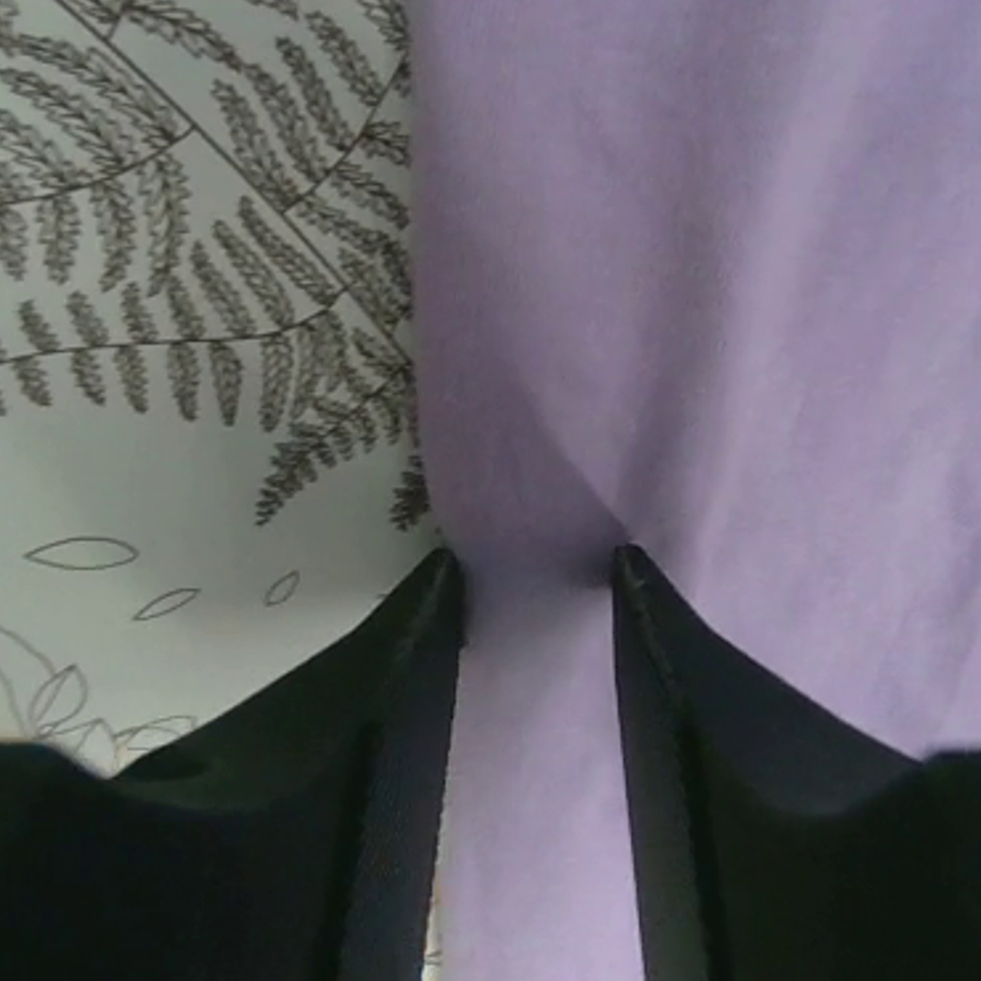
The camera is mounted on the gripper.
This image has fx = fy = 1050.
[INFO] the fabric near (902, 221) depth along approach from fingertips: 0.027 meters
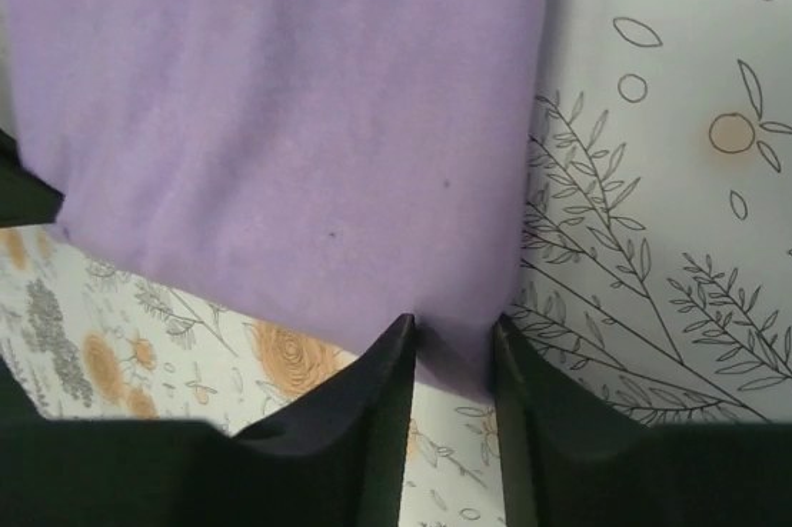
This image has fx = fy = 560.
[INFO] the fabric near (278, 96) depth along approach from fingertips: 0.060 meters
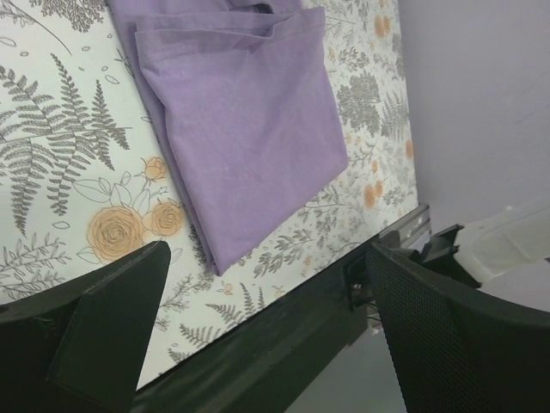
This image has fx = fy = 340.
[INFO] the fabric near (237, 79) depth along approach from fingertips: 0.205 meters
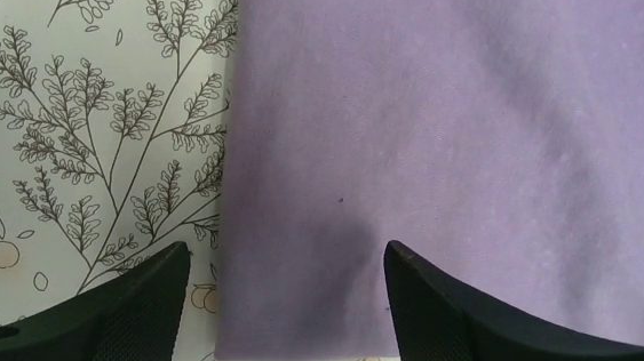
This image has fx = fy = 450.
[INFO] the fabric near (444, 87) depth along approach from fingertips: 0.042 meters
